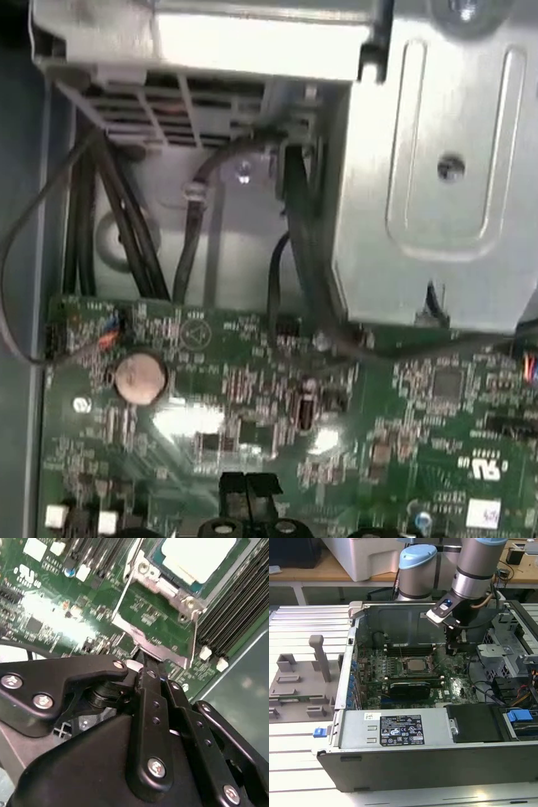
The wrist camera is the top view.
Input: Does the width of the round coin battery at (139, 378) exceed 1.1 cm?
Output: Yep
Input: Next, the distance between the metal drive cage at (444, 160) and the round coin battery at (139, 378).
Output: Around 13.3 cm
